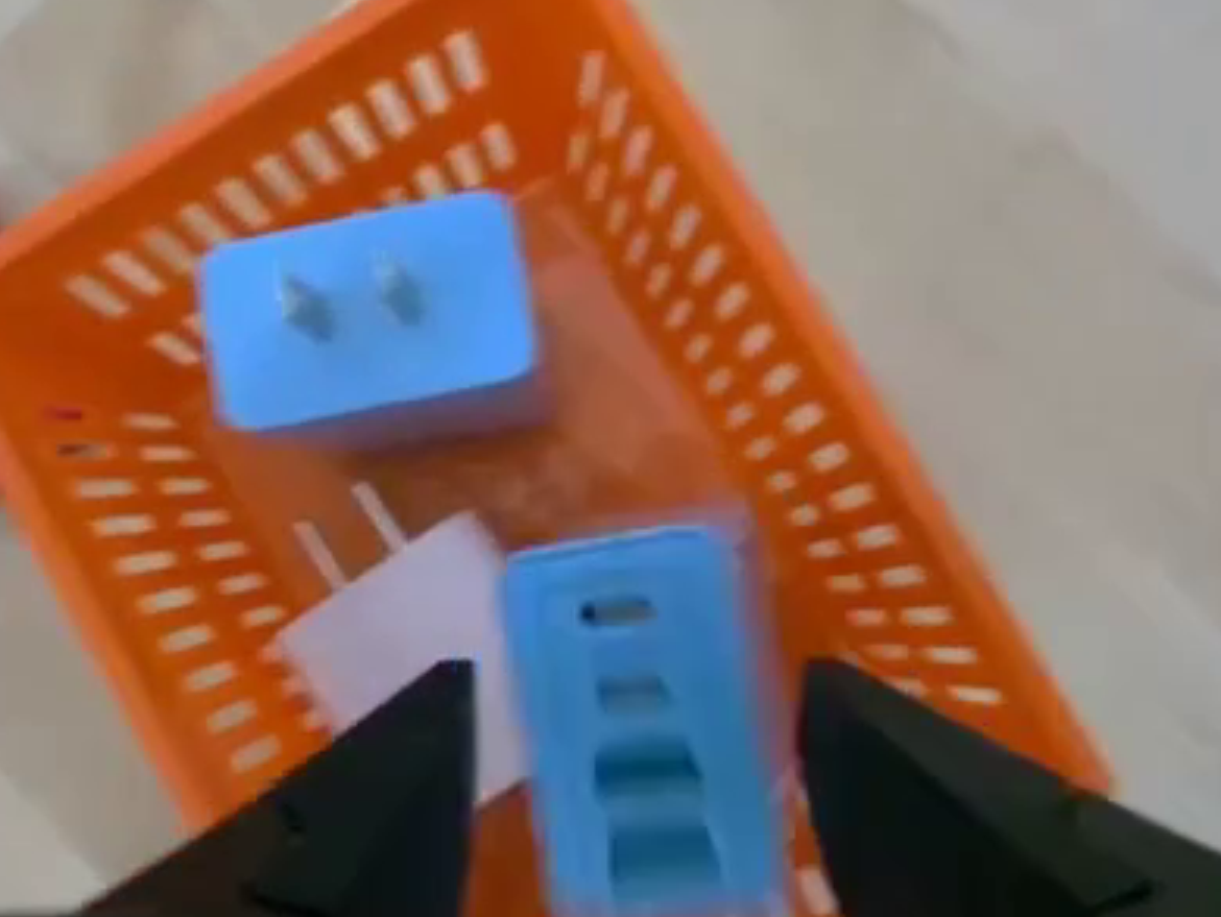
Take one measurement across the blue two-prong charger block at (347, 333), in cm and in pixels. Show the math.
Physical span ≈ 4.6 cm
Edges: (207, 358), (533, 301)
Span in pixels = sqrt((533 - 207)^2 + (358 - 301)^2) = 331 px
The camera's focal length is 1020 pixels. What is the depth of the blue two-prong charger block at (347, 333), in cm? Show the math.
Distance from the camera = focal length * physical span / span in pixels = 1020 * 4.6 / 331 = 14.2 cm
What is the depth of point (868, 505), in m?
0.15
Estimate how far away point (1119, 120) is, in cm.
19.0
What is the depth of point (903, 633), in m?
0.16
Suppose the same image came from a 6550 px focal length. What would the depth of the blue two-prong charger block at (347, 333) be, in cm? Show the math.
Distance from the camera = focal length * physical span / span in pixels = 6550 * 4.6 / 331 = 91.0 cm
